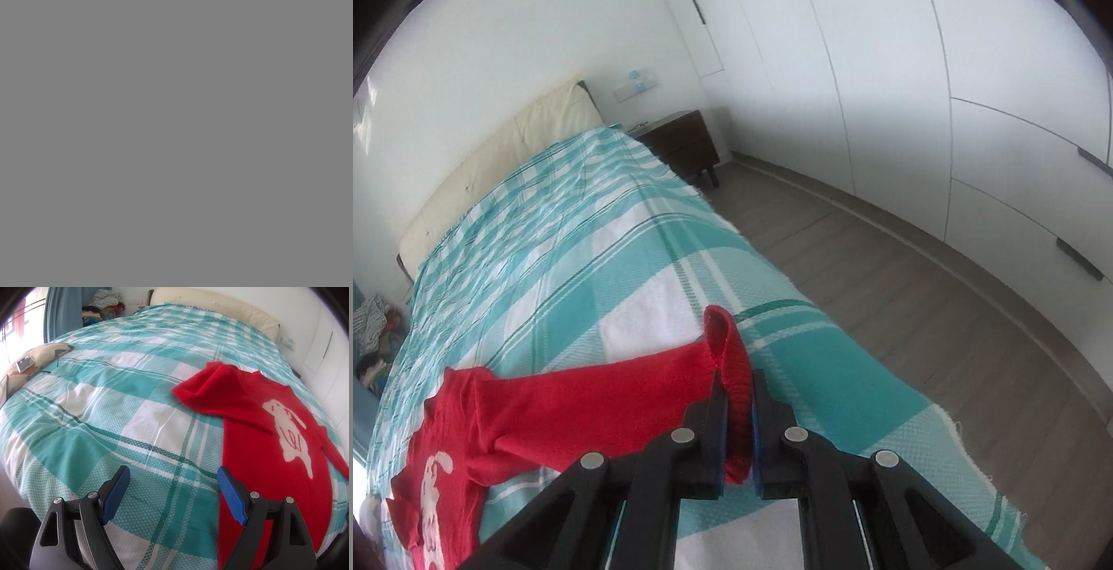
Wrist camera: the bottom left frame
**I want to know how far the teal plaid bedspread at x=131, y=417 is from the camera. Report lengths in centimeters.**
It's about 17.6 cm away.

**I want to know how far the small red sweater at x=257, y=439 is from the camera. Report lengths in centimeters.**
It's about 17.7 cm away.

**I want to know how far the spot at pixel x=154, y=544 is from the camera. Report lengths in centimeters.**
It's about 8.1 cm away.

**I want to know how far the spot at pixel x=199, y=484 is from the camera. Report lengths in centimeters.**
It's about 12.8 cm away.

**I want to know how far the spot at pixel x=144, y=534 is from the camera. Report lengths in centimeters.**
It's about 8.5 cm away.

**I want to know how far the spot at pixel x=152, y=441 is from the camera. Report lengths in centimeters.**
It's about 15.6 cm away.

